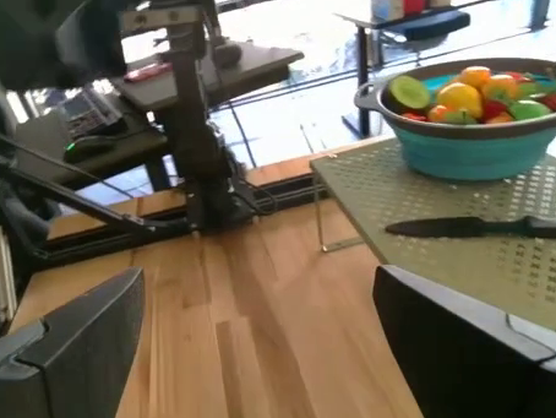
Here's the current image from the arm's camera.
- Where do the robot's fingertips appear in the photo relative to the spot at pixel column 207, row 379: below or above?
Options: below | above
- above
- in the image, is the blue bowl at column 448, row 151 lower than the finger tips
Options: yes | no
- no
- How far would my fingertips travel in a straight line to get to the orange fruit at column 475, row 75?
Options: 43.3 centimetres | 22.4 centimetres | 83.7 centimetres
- 43.3 centimetres
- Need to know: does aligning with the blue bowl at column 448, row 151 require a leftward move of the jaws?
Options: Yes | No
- No
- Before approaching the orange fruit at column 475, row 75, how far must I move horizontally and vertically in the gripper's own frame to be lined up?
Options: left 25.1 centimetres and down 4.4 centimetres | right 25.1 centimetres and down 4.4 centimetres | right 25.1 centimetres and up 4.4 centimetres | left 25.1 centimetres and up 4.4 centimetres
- right 25.1 centimetres and up 4.4 centimetres
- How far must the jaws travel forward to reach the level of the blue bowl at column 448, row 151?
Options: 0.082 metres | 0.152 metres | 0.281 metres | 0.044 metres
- 0.281 metres
